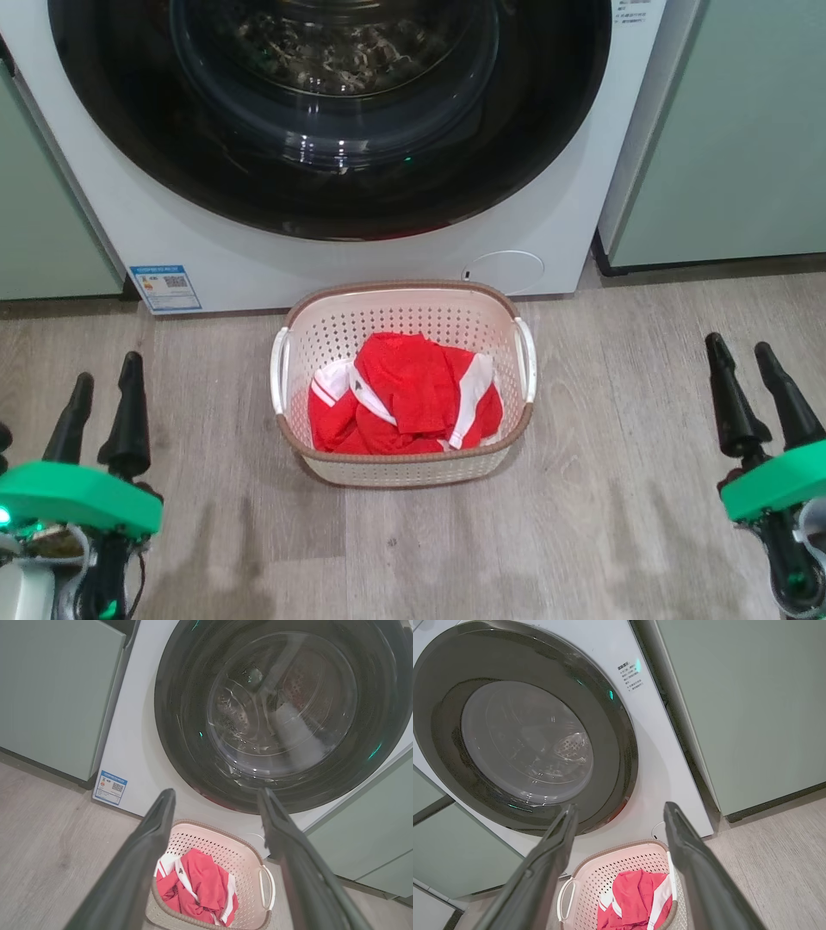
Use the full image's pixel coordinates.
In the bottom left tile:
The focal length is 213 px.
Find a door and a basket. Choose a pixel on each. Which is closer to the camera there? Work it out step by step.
Door: pixel (189, 748), depth ≈ 46.6 cm
Basket: pixel (244, 847), depth ≈ 62.3 cm
Depths: 46.6 < 62.3
Closer to the camera: door
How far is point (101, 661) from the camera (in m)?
0.390
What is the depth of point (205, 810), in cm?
62.5
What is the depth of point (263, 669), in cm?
41.8
